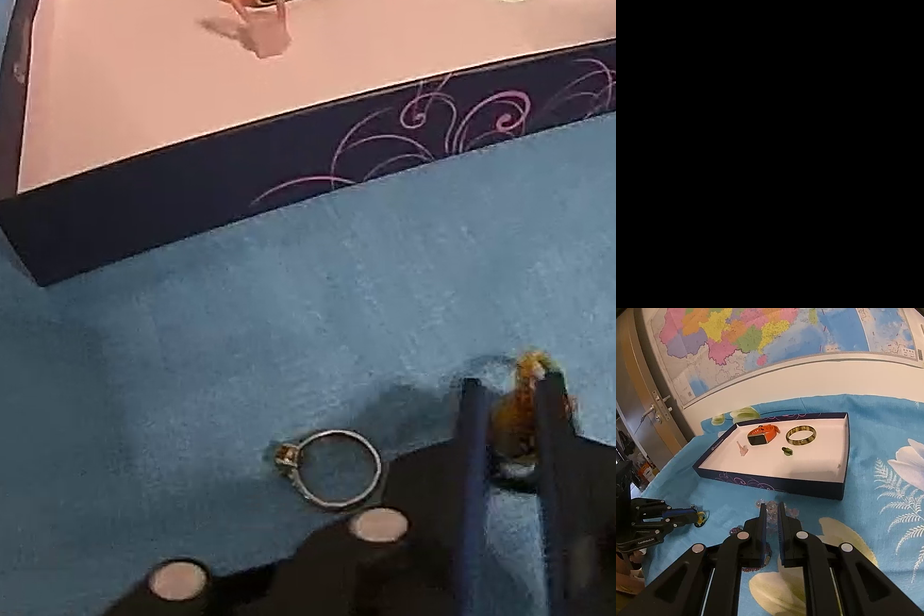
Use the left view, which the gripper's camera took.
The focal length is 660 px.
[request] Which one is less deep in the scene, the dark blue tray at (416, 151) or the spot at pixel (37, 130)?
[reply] The dark blue tray at (416, 151).
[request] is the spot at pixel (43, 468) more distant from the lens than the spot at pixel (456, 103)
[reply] No.
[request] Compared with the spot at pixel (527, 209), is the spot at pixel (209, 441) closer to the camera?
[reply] Yes.
